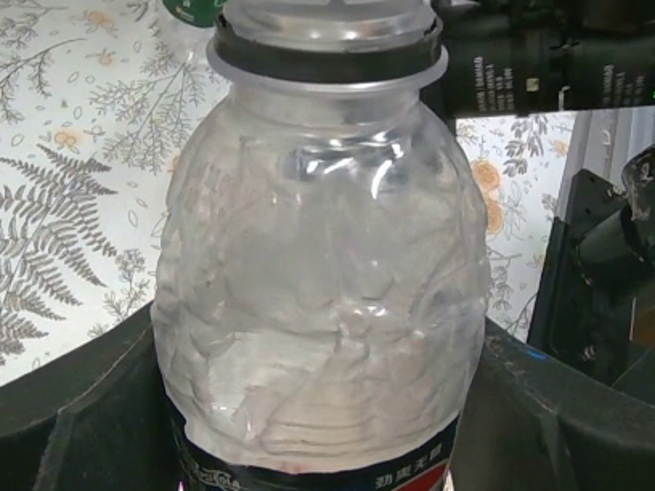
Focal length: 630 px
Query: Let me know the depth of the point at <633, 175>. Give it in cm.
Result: Approx. 44.2 centimeters
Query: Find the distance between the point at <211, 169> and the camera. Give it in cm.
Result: Approx. 8.7 centimeters
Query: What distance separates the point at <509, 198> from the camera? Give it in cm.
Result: Approx. 53.7 centimeters
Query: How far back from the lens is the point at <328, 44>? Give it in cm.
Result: Approx. 7.8 centimeters
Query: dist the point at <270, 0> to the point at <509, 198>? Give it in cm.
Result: Approx. 48.8 centimeters
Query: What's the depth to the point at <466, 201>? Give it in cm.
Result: Approx. 9.4 centimeters
